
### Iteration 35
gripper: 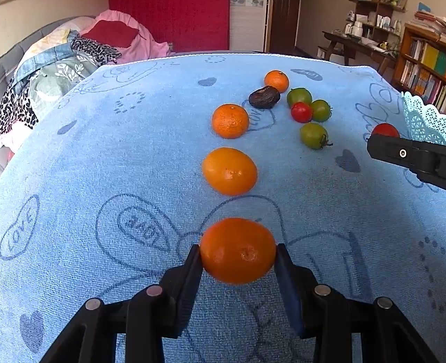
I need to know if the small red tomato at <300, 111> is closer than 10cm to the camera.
nope
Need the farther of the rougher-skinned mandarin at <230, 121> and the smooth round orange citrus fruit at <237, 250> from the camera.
the rougher-skinned mandarin

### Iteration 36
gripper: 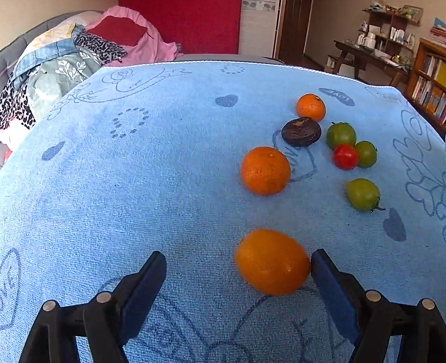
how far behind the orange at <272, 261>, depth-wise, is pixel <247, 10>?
about 230.7cm
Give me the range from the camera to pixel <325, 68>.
about 256.6cm
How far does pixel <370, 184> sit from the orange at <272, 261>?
about 12.0cm

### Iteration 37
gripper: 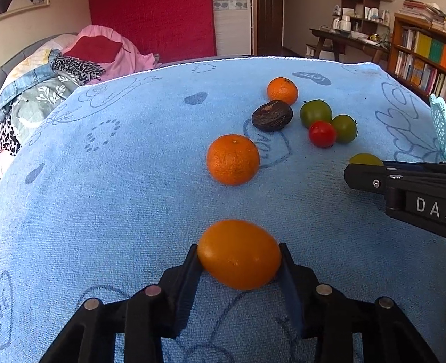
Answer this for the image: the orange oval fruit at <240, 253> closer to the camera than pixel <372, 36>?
yep
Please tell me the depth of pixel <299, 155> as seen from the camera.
about 18.6cm
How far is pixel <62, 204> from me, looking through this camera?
about 15.7cm
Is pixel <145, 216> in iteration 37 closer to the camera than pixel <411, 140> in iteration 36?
yep
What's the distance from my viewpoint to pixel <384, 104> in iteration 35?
about 31.9cm
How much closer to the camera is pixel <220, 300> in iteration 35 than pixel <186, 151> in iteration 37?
7.6cm
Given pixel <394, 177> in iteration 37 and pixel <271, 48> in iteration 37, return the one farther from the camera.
pixel <271, 48> in iteration 37
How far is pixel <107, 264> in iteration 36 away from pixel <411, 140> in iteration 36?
about 43.7cm
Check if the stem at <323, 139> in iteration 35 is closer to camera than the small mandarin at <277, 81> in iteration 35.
yep
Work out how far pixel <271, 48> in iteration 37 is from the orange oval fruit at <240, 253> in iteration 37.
about 543.0cm
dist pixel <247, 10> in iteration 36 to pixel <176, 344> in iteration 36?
about 352.5cm
